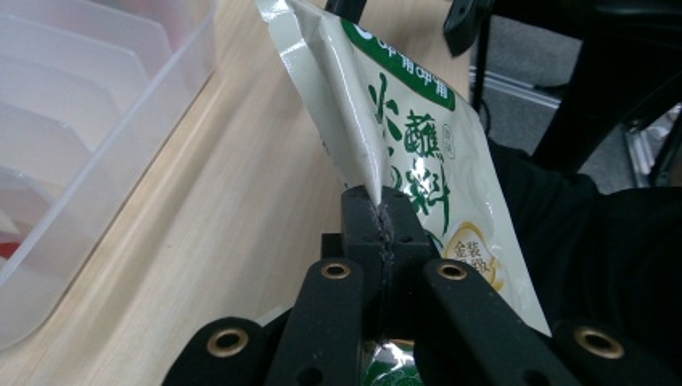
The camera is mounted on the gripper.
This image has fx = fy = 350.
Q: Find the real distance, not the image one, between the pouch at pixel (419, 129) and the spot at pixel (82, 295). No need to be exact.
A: 7 inches
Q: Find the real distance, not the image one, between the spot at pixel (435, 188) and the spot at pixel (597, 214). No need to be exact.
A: 10 inches
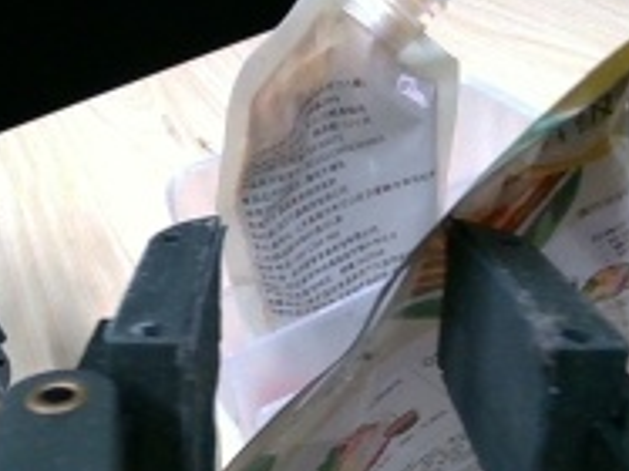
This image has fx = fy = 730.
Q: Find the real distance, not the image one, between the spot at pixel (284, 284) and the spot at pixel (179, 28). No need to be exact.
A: 35 inches
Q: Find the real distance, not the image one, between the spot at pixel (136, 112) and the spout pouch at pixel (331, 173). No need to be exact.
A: 12 inches
